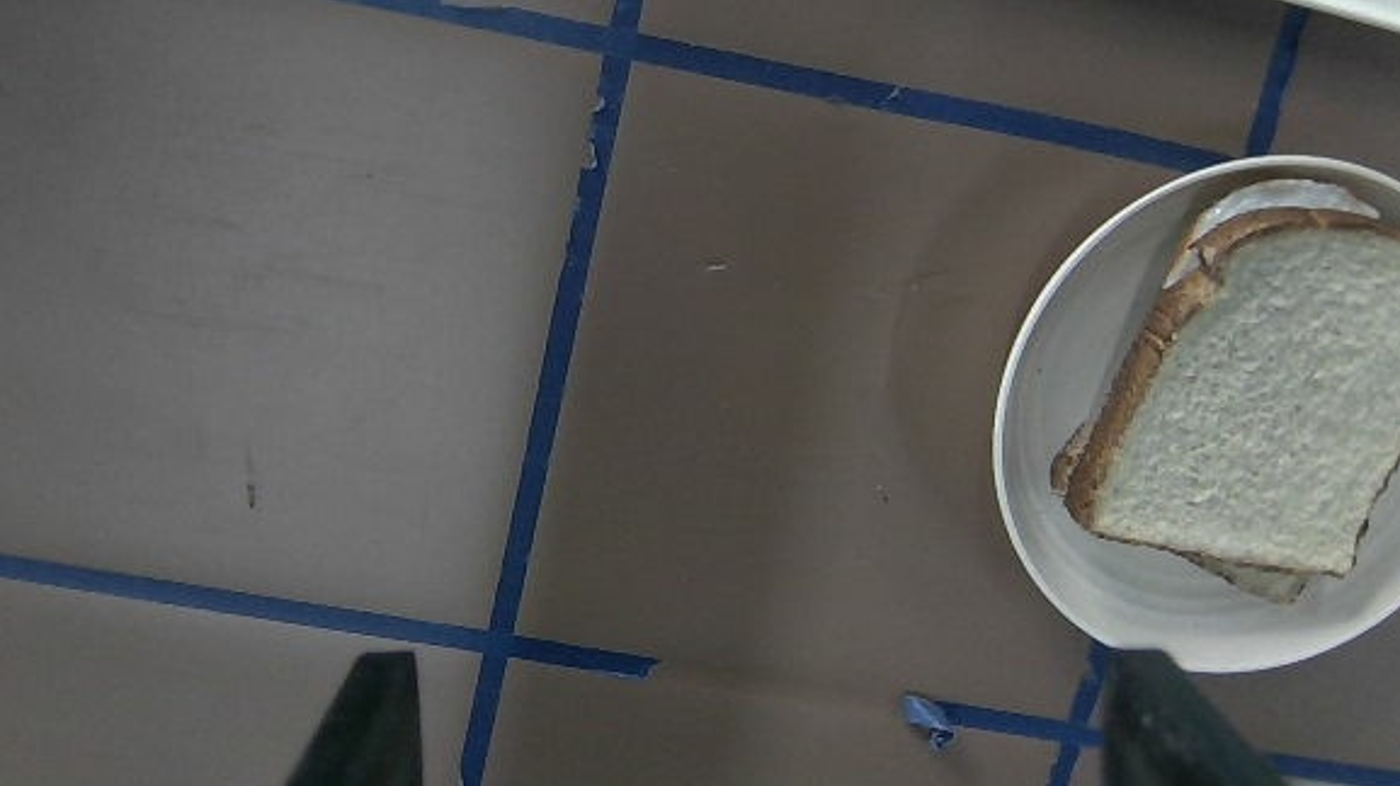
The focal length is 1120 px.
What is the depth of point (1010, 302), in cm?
42.7
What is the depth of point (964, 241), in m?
0.421
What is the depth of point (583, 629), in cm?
44.5
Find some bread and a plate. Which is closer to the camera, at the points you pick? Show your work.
Bread: at (1270, 399), depth ≈ 39.4 cm
Plate: at (1134, 597), depth ≈ 44.1 cm
Comparison: 39.4 < 44.1
Closer: bread
